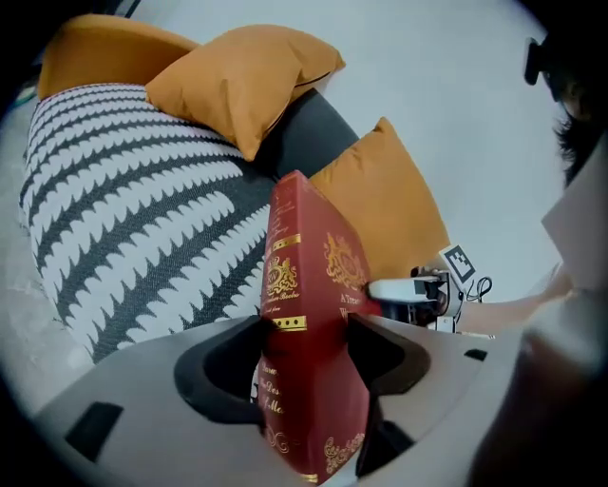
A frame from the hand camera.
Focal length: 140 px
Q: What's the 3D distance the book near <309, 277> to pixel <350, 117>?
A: About 57.9 cm
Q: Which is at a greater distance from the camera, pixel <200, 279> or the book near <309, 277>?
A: Pixel <200, 279>
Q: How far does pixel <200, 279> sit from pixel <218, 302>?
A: About 3.2 cm
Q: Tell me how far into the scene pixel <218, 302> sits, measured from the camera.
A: About 13.9 cm
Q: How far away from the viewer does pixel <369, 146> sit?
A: About 29.0 cm
